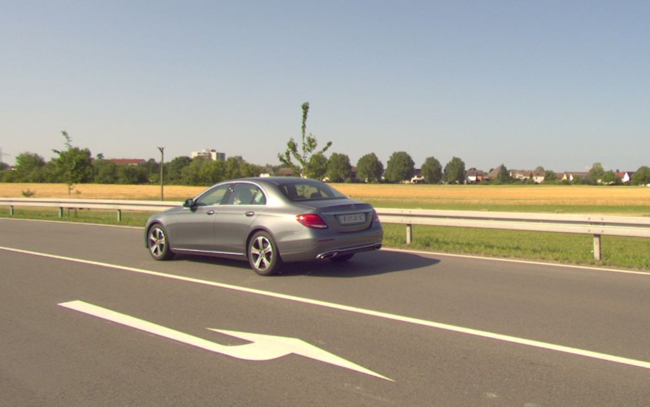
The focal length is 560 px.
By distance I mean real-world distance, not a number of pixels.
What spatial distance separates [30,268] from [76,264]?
0.69 m

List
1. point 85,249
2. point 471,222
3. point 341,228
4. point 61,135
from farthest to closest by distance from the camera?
point 61,135, point 85,249, point 471,222, point 341,228

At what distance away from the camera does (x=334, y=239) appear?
7513 millimetres

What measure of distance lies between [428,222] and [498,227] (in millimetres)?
2762

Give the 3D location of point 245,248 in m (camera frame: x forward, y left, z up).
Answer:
(9.03, 1.20, -0.66)

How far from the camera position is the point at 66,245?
14172 millimetres

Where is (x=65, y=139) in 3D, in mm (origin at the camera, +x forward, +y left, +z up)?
(28749, 12281, 3029)

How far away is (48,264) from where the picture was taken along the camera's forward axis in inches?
433

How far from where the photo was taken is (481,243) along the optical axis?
11393 mm

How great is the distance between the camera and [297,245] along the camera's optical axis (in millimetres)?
8060

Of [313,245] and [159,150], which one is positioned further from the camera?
[159,150]

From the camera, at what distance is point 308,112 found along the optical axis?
65.6 ft

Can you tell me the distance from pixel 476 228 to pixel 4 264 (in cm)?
874

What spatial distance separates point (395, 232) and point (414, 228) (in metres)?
0.42

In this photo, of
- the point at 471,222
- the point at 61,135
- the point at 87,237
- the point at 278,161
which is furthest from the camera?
the point at 61,135

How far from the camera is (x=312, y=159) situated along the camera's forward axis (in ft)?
66.5

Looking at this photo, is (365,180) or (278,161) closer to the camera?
(365,180)

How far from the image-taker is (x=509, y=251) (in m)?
10.1

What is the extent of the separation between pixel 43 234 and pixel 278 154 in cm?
736

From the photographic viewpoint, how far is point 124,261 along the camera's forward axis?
1113 cm

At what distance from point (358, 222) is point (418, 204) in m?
1.08

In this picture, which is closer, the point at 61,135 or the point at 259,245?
the point at 259,245

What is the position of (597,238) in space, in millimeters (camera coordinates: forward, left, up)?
(8845, -4488, -575)
